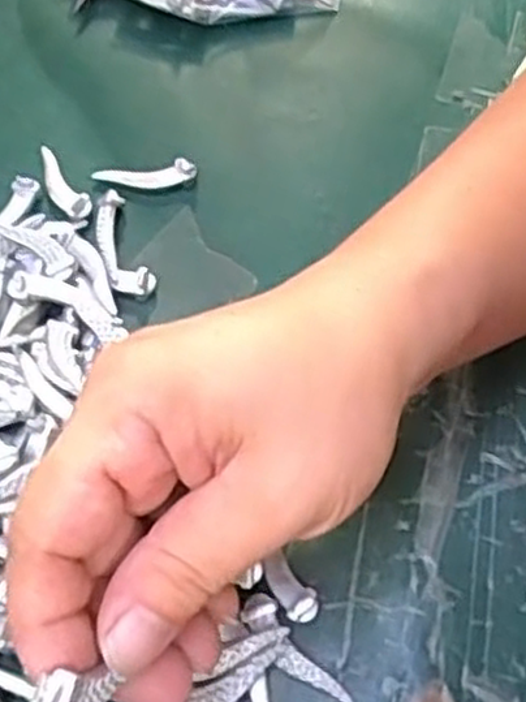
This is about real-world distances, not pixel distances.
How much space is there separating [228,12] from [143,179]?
88mm

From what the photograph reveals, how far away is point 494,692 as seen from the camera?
264 mm

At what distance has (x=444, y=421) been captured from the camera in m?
0.301

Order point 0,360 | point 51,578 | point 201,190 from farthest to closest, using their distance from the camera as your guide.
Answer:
point 201,190
point 0,360
point 51,578

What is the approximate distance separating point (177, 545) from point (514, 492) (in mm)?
123

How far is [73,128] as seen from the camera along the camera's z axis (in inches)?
14.41

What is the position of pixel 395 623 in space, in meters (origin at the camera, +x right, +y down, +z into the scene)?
(0.038, 0.078, 0.273)

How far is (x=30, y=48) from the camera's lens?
388 millimetres

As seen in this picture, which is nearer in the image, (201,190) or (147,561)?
(147,561)

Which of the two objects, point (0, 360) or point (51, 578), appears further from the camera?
point (0, 360)

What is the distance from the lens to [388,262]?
23.7cm

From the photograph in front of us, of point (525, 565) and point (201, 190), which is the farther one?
point (201, 190)

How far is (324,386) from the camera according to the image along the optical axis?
21.2cm

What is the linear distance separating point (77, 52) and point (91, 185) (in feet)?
0.242

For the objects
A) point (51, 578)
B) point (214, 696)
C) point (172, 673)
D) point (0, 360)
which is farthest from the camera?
point (0, 360)

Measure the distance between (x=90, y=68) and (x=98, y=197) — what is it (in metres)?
0.072

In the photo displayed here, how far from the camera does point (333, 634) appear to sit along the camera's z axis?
27.3 cm

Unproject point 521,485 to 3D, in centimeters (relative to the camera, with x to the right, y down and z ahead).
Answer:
(8.0, 4.1, 29.0)

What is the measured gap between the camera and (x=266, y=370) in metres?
0.208

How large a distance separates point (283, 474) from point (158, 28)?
24.5 cm

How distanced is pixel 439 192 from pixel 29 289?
5.74 inches

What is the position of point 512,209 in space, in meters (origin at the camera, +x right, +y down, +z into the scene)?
(0.068, -0.039, 0.248)

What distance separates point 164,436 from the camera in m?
0.207
